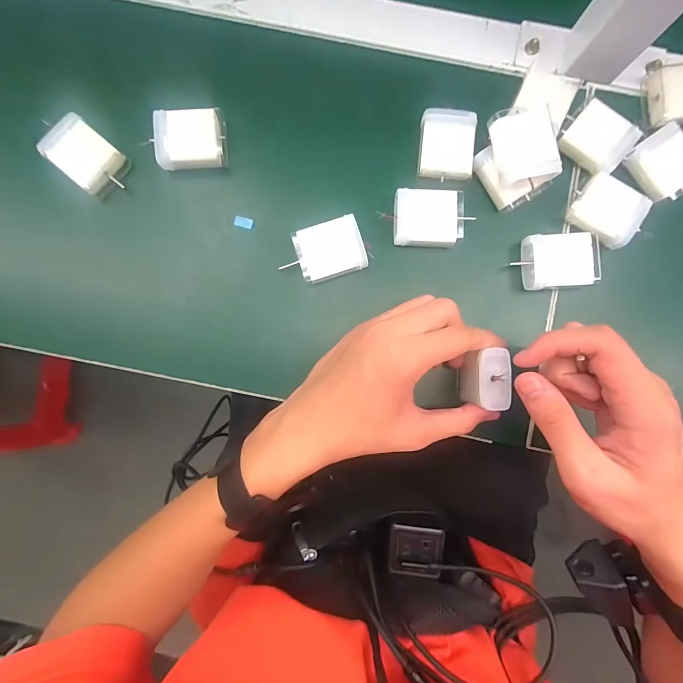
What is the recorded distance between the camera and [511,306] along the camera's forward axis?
29.2 centimetres

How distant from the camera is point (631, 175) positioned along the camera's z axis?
28.1 cm

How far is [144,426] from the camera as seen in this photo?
1145mm

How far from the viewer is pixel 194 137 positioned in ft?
0.898

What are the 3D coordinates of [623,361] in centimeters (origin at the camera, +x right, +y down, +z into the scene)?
(14.7, 1.0, 18.8)

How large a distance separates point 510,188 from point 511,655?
446 millimetres

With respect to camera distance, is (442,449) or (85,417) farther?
(85,417)

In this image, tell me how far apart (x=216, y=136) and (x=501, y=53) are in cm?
24.0

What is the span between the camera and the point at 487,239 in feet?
0.982

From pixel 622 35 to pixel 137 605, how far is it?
0.535m

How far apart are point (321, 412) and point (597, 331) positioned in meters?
0.164

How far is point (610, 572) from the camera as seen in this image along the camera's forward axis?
0.246 metres

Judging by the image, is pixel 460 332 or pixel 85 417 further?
pixel 85 417

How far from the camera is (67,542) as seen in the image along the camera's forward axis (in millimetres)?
1055

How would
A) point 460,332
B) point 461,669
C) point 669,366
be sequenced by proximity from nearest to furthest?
point 460,332 < point 461,669 < point 669,366

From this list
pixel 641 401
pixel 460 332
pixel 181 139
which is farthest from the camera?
pixel 181 139

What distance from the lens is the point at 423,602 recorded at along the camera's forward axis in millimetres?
328

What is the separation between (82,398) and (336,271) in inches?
39.23

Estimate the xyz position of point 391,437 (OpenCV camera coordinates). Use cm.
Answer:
(3.2, 6.2, 23.3)

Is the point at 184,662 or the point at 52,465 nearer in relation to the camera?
the point at 184,662

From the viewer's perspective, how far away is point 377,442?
23.3 centimetres

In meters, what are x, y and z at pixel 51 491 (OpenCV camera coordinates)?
(-0.771, 0.400, 0.959)
